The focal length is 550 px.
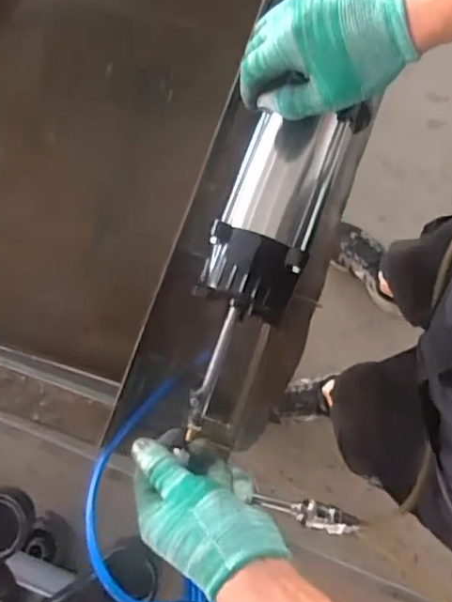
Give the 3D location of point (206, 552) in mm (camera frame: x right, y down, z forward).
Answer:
(-14, 173, 413)

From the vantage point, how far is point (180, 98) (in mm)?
750

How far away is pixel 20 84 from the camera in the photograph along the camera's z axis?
72.9 centimetres

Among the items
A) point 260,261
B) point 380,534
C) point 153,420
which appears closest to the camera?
point 260,261

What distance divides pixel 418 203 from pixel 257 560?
118.3 centimetres

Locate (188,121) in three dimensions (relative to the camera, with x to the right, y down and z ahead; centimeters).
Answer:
(-5.3, -26.1, 75.9)

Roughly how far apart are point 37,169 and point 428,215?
102.3 centimetres

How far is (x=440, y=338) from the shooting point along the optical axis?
1.398ft

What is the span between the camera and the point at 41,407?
55.2cm

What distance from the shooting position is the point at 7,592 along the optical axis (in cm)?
51.3

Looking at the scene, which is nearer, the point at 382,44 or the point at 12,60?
the point at 382,44

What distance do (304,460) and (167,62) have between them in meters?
0.955

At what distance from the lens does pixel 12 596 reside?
0.514 metres

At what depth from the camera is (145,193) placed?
79.9 centimetres

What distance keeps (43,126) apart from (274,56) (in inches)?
18.83

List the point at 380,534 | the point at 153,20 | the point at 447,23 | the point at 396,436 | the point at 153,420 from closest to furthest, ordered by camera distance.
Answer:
the point at 447,23 < the point at 153,420 < the point at 396,436 < the point at 153,20 < the point at 380,534

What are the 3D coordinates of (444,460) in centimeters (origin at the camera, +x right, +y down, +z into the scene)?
(18.9, 13.3, 49.9)

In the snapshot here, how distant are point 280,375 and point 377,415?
180 millimetres

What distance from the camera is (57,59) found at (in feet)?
2.384

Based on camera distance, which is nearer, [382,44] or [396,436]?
[382,44]

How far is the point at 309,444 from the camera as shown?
1.345 m

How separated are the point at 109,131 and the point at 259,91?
16.03 inches
